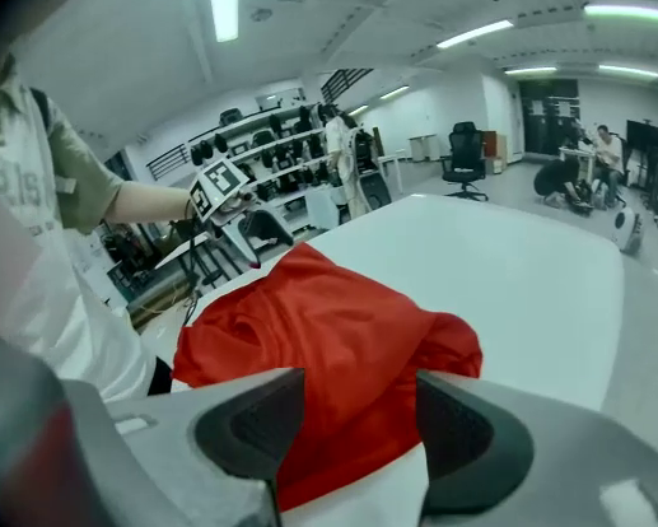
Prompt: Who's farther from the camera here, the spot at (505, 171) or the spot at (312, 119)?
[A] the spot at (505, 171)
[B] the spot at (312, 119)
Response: [A]

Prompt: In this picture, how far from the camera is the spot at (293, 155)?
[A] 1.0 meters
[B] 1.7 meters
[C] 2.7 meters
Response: [C]

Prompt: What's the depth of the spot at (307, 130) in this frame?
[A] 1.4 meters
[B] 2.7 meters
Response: [B]

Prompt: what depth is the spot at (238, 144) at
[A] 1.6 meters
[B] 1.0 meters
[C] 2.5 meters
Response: [C]

